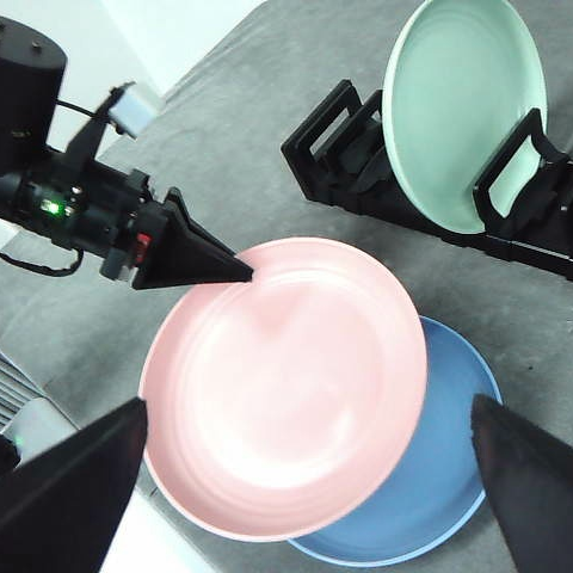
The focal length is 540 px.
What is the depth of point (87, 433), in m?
0.102
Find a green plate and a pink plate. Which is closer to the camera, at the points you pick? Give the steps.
Green plate: pixel (464, 74), depth ~ 46.8 cm
Pink plate: pixel (282, 381), depth ~ 39.0 cm
Compare the depths: 39.0 < 46.8
Closer: pink plate
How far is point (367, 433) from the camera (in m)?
0.347
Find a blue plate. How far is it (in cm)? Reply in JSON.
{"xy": [431, 496], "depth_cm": 37.1}
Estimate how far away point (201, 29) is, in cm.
133.9
